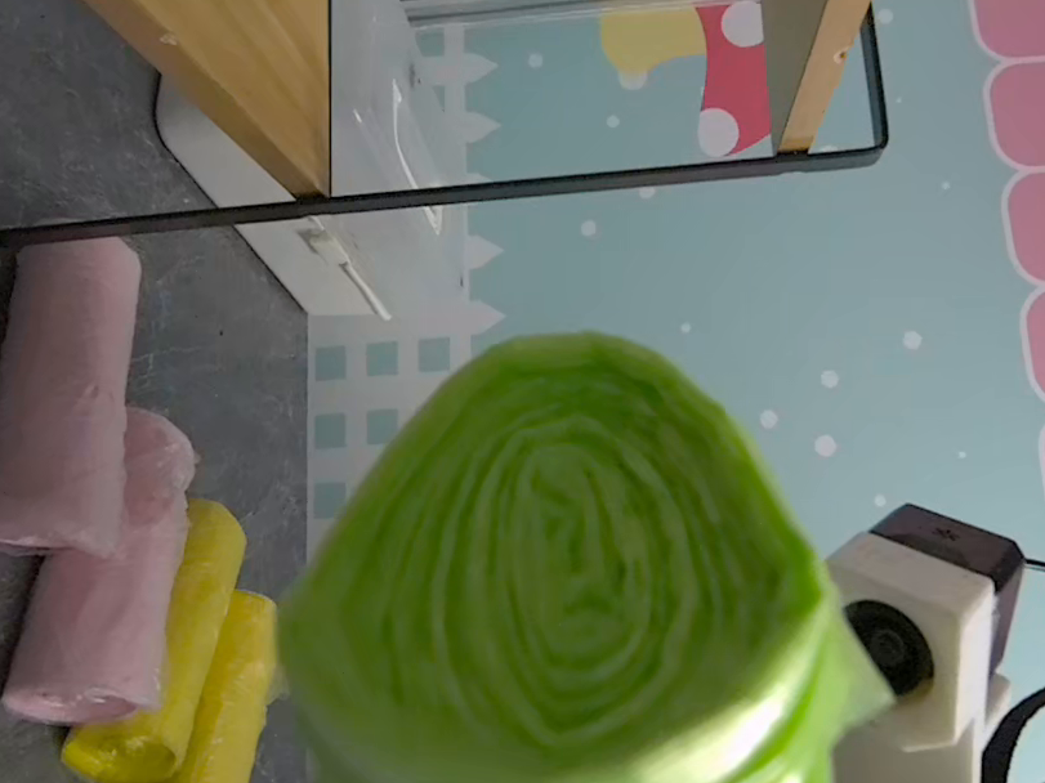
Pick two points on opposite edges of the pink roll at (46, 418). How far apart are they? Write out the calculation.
True size ≈ 12.8 cm
Edge pixels: (37, 552), (58, 243)
Apparent size = √((58 - 37)² + (552 - 243)²) = 310 px
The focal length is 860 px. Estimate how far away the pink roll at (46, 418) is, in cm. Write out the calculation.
Depth = focal length · true size / apparent size = 860 · 12.8 / 310 = 35.5 cm
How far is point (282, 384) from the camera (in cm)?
65.5
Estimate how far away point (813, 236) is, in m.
0.78
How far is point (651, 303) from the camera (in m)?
0.78
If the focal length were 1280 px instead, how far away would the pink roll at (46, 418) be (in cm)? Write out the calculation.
Depth = focal length · true size / apparent size = 1280 · 12.8 / 310 = 52.9 cm
